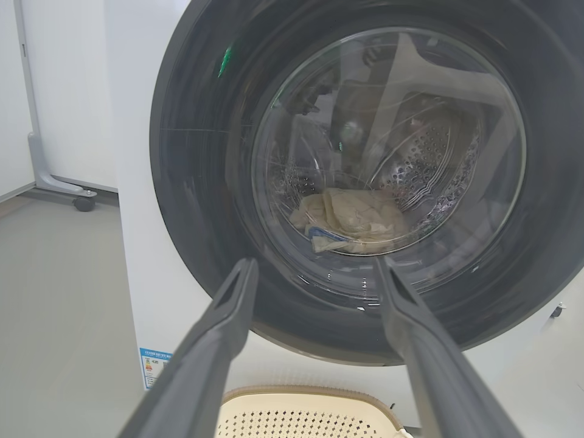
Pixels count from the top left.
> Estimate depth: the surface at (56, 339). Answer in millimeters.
around 563mm
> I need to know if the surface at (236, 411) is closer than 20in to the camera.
yes
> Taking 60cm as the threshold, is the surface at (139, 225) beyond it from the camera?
no
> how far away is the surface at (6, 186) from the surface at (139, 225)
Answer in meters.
around 0.848m
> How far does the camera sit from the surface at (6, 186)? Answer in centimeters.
around 87.2cm
